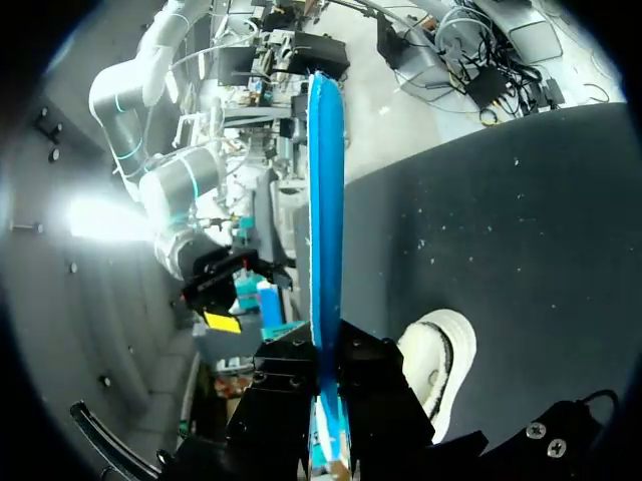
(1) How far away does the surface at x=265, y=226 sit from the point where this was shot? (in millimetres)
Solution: Around 1480 mm.
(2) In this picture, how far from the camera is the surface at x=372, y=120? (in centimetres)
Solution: Around 136.6 cm.
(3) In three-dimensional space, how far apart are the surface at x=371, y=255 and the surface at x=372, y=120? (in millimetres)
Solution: Around 1448 mm.
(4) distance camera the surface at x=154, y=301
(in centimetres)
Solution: Around 367.7 cm.
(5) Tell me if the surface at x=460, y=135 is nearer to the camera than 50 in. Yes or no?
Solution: Yes.
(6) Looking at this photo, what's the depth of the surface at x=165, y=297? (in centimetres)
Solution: Around 434.0 cm.
